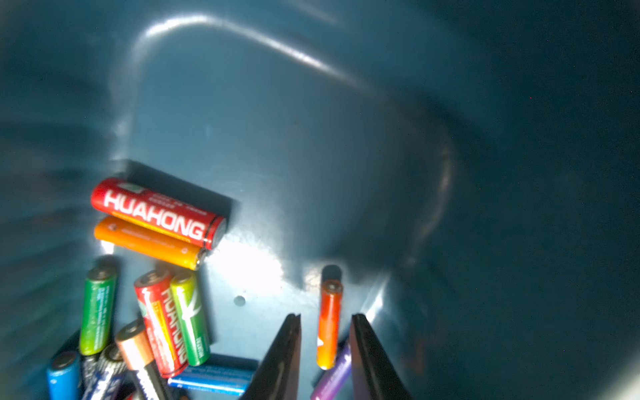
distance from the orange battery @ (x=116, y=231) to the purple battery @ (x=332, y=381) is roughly 12.3 cm
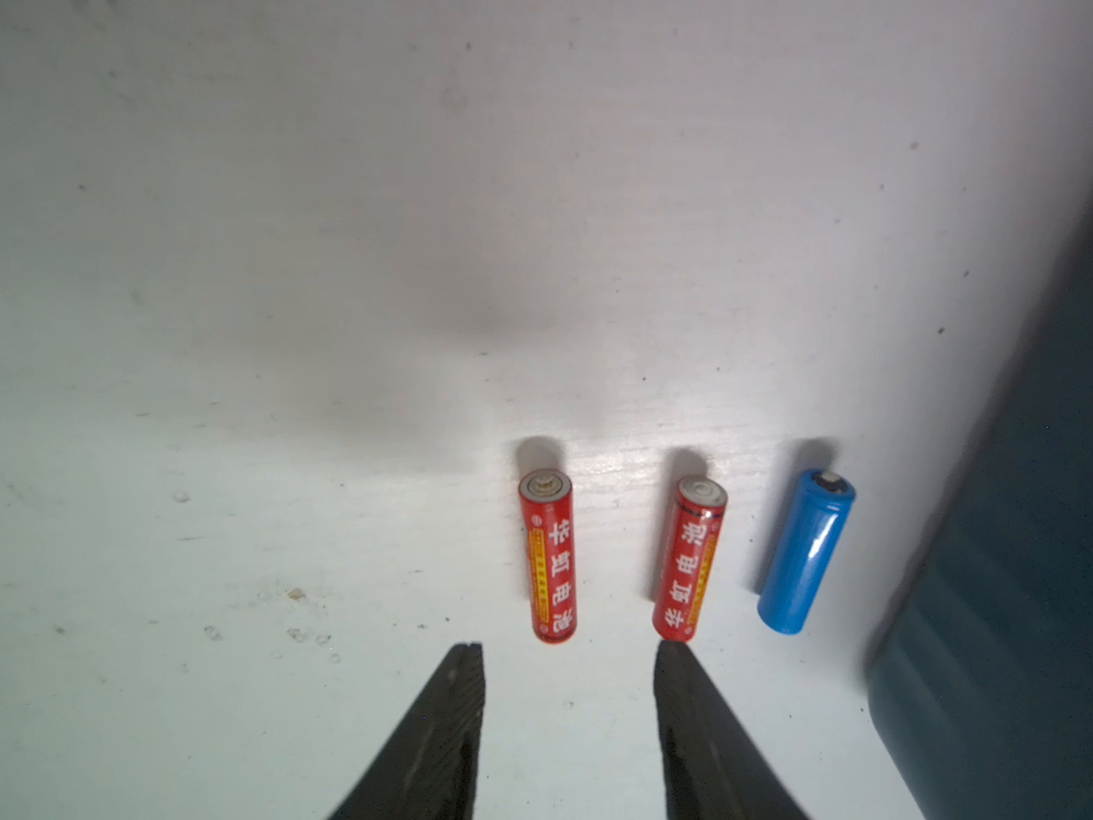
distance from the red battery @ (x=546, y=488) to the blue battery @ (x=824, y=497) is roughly 7.2 cm
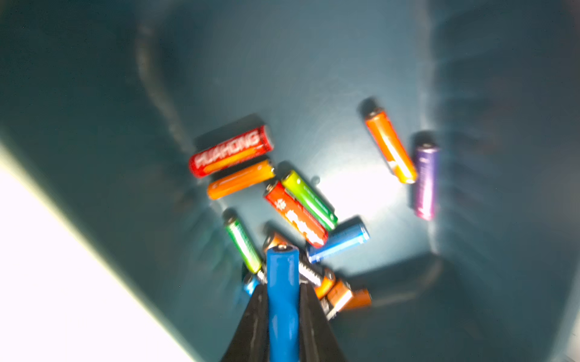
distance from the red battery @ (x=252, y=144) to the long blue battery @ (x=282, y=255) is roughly 5.6 cm
